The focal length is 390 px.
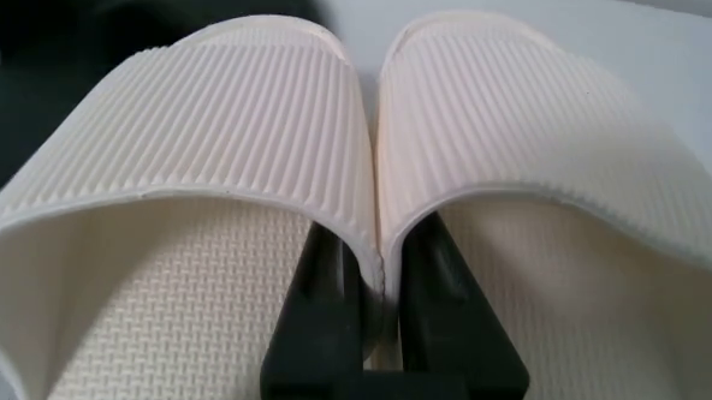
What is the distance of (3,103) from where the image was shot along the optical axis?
0.222 m

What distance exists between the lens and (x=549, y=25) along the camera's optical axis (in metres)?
0.295

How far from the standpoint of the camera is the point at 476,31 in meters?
0.164

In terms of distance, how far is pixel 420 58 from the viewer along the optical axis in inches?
5.55

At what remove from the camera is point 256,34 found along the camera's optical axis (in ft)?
0.562

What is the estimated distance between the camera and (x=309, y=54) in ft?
0.470

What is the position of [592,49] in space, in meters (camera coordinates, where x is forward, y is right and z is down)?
(0.287, 0.171, -0.109)

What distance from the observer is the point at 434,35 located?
16.4 cm

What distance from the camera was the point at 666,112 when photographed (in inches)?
10.23

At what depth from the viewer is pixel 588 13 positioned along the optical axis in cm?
30.1
